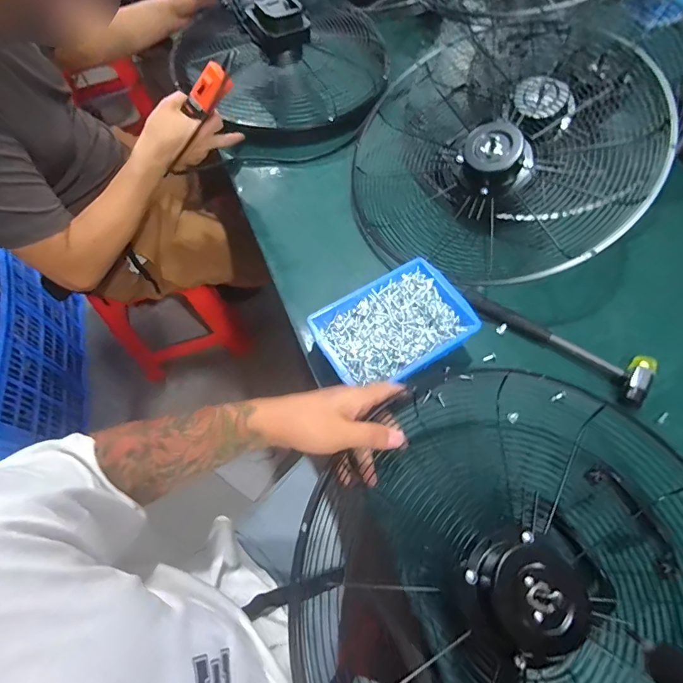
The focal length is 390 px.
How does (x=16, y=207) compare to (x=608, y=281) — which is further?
(x=608, y=281)

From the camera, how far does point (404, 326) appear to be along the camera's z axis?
53.8cm

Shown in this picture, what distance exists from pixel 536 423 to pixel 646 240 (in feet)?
1.358

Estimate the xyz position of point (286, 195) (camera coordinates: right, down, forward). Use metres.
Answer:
(-0.097, -0.257, 0.692)

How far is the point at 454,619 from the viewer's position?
0.385 metres

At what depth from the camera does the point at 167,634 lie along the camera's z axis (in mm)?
263

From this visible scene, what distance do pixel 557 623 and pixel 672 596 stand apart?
150mm

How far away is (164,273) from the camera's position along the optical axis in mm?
842

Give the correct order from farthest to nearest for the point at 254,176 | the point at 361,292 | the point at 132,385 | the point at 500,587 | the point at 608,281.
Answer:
the point at 132,385 > the point at 254,176 > the point at 608,281 > the point at 361,292 > the point at 500,587

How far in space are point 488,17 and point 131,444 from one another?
94.3 centimetres

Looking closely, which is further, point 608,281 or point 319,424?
point 608,281

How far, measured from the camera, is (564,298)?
0.599 meters

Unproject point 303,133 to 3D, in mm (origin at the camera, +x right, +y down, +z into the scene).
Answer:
(-74, -405, 764)

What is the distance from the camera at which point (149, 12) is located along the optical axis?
824 millimetres

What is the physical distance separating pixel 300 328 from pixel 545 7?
733 mm

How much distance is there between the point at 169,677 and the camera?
0.244 meters

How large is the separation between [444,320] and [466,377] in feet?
0.279

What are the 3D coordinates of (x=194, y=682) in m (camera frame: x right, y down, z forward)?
(-0.099, 0.229, 0.264)

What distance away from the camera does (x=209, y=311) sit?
1.264m

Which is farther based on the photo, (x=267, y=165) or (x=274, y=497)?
(x=267, y=165)

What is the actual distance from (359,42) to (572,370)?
2.473 ft

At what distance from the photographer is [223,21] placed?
82.3 centimetres

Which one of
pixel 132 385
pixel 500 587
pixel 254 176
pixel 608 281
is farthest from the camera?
pixel 132 385
